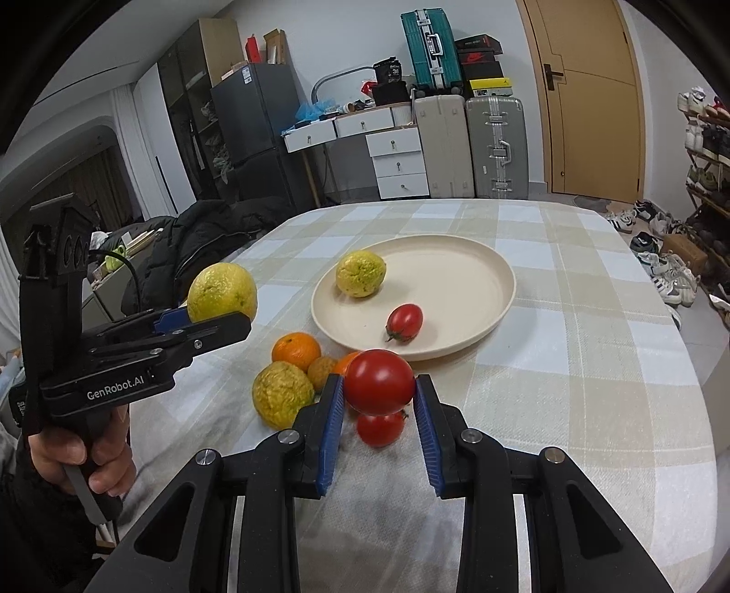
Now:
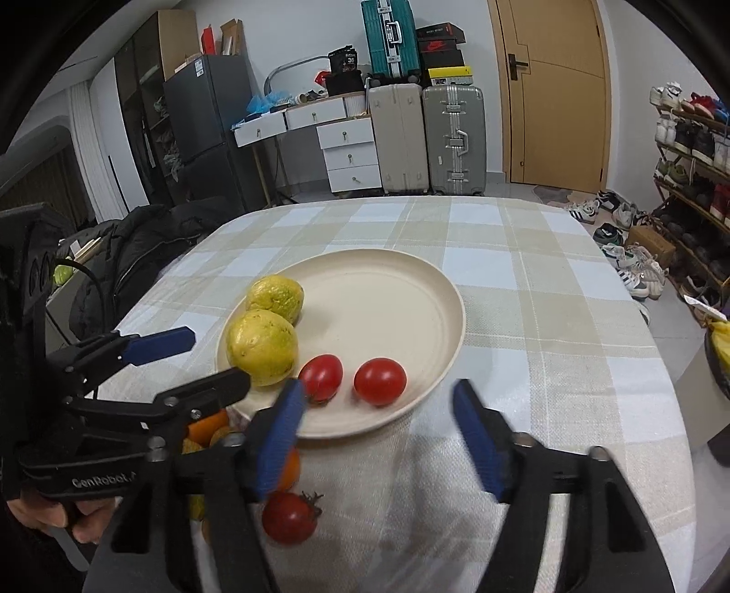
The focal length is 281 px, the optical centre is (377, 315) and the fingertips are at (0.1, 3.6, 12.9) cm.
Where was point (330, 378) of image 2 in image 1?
[414, 321]
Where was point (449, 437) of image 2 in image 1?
[506, 366]
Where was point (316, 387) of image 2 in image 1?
[403, 326]
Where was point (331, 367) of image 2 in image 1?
[414, 313]
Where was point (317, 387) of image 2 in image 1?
[403, 326]
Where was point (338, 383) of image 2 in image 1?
[419, 326]
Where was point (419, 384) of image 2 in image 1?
[481, 328]
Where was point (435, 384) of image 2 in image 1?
[493, 327]
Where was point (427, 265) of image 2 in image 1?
[485, 247]
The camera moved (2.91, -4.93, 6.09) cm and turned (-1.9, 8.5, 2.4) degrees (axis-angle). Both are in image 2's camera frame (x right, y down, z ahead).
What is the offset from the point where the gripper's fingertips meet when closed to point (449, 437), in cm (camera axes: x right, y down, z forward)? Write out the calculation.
In image 1: (506, 366)
Lens distortion: too large to triangulate
Estimated depth: about 16.7 cm
Right of the camera: about 4.7 cm
Down from the camera: about 8.0 cm
From the fingertips = (right, down, depth) - fingertips = (4.7, 8.0, 16.7) - (0.1, 3.6, 12.9) = (4.6, 4.4, 3.8) cm
Between the fingers? no
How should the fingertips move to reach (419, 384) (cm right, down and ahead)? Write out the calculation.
In image 1: (481, 328)
Lens distortion: small
Without the rotation = (481, 328) rotated by (1.9, -8.5, -2.4) degrees = (436, 315)
Disparity in y = 315 - 384 = -69 px
Pixels from centre = 315 - 315 = 0 px
Depth = (focal length * move down - pixels from centre * move ahead) / disparity = (281 * (-4.93) - 0 * 6.09) / (-69) = (-1385.33 - 0) / (-69) = -1385.33 / (-69) = 20.1 cm
Right of the camera: about 3.1 cm
Down from the camera: about 5.1 cm
From the fingertips = (right, down, depth) - fingertips = (3.1, 5.1, 20.1) - (0.1, 3.6, 12.9) = (3.0, 1.5, 7.2) cm
Between the fingers? no
